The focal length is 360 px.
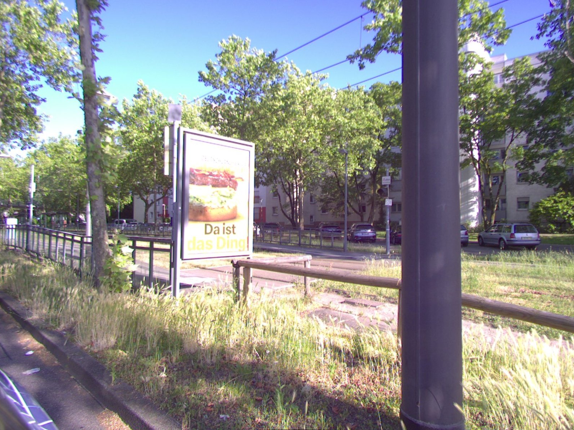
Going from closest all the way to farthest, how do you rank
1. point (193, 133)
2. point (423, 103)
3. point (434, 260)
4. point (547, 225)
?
point (423, 103) → point (193, 133) → point (434, 260) → point (547, 225)

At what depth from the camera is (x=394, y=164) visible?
1514 inches

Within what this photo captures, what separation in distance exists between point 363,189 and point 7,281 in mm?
40531

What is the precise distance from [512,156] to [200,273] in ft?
129

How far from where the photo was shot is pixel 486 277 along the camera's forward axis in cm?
872

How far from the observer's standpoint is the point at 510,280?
796 cm

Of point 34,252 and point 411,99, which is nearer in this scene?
point 411,99

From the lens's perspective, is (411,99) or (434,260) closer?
(411,99)

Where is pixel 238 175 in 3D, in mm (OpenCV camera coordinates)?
(-826, -655, 6104)

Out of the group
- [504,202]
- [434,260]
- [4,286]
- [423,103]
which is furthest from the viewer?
[504,202]

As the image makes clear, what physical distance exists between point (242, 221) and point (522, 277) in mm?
7038

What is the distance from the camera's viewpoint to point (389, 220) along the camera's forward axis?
46.3 m

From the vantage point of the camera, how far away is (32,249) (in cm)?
1200

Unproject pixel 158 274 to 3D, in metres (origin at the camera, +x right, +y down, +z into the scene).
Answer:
(-3.31, 1.48, 9.36)

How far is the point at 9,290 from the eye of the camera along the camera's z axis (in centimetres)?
717

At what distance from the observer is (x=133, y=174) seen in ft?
123

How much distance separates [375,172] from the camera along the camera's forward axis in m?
37.4

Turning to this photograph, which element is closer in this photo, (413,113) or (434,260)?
(413,113)

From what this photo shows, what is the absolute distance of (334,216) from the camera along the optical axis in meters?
47.0

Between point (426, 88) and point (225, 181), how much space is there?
4.35 meters

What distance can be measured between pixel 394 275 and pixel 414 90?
7219 mm

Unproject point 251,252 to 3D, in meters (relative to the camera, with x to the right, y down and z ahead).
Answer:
(-0.61, 0.63, 6.26)

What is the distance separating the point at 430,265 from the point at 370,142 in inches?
673
